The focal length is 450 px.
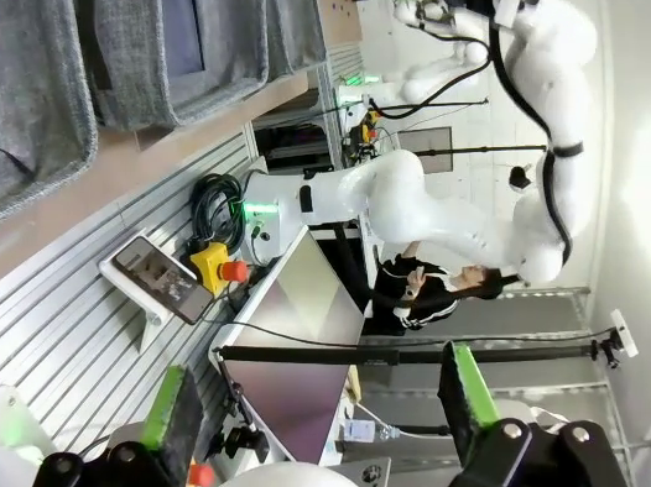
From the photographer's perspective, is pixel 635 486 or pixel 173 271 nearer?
pixel 173 271

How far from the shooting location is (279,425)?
2.758 feet

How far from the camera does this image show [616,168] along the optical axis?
3.04 m

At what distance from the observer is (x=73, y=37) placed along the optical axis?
0.857ft

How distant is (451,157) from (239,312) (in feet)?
7.10

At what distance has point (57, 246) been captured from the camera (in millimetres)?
493

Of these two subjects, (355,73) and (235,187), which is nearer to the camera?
(235,187)

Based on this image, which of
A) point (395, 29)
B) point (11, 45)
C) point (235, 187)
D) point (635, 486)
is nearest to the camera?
point (11, 45)

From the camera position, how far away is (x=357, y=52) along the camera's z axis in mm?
2538

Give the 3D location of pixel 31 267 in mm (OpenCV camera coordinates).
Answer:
(-347, 28, 450)

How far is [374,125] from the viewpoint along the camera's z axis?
7.538ft

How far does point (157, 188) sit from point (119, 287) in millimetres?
205

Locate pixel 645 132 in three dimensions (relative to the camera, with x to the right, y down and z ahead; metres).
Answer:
(2.214, -0.760, 2.461)

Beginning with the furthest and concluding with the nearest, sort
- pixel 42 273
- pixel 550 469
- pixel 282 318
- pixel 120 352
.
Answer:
pixel 282 318
pixel 120 352
pixel 42 273
pixel 550 469

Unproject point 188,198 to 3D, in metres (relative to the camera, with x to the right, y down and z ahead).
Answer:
(-0.248, -0.083, 0.785)

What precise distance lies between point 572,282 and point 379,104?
2838 mm

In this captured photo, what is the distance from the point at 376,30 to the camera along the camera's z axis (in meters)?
3.16

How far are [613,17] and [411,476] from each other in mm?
3680

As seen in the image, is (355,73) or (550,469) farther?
(355,73)

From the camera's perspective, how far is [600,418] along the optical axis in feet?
8.44

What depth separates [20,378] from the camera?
1.358 feet

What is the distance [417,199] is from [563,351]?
0.43 metres

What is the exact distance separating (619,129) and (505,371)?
2071 millimetres
